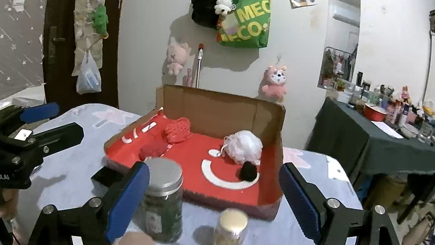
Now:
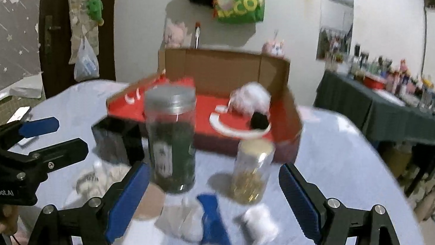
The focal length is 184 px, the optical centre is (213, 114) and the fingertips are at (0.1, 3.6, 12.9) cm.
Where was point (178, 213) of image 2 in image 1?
out of view
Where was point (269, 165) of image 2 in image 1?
[245, 232]
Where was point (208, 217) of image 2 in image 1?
out of view
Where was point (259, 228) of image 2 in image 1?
out of view
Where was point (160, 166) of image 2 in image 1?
[151, 225]
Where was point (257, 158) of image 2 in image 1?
[233, 232]
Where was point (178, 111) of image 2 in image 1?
[167, 192]
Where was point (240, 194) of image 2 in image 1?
out of view
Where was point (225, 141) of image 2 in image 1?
[212, 198]
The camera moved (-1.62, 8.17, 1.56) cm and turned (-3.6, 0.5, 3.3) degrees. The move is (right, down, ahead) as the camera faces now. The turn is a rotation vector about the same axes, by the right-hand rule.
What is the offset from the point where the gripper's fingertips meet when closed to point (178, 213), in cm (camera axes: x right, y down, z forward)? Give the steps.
Match in image 1: out of view, so can't triangulate
Estimated depth ≈ 17.5 cm
Right of the camera ≈ -3.7 cm
Down from the camera ≈ 10.5 cm
From the fingertips = (right, down, depth) − fingertips = (-3.7, 10.5, 17.5) − (0.1, 3.6, 12.9) = (-3.8, 6.9, 4.6) cm
Between the fingers? no
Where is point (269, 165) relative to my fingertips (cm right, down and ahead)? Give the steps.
Match in image 1: (245, 232)
Lens distortion: too large to triangulate
Estimated depth ≈ 18.7 cm
Right of the camera ≈ 6.1 cm
Down from the camera ≈ 5.5 cm
From the fingertips = (right, down, depth) − fingertips = (6.1, 5.5, 18.7) − (0.1, 3.6, 12.9) = (6.0, 1.9, 5.8) cm
Between the fingers? no
